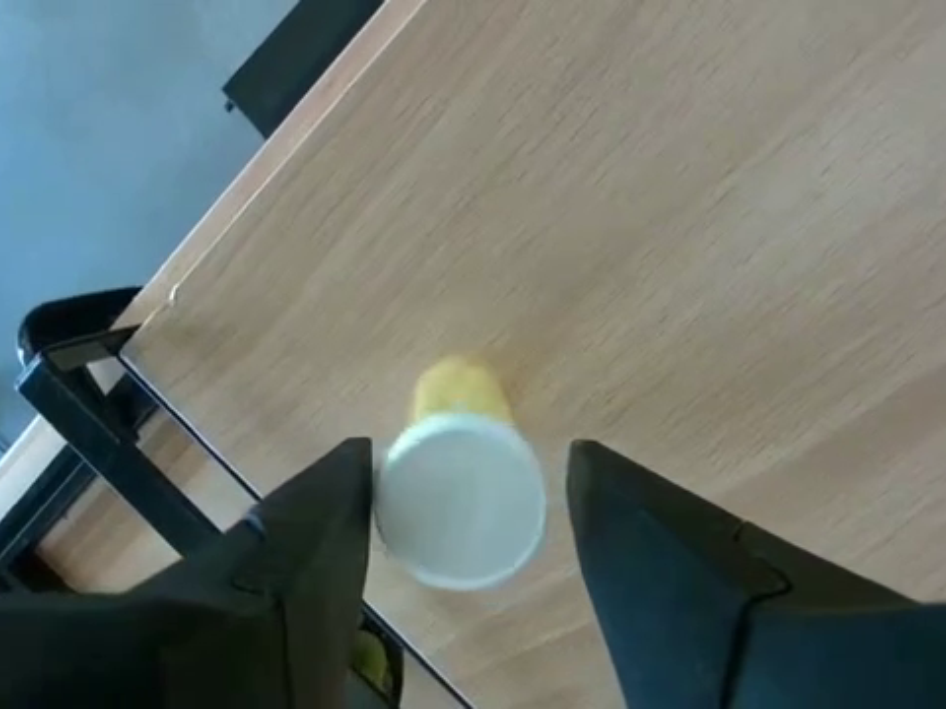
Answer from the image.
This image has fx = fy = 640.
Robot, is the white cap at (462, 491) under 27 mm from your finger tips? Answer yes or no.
yes
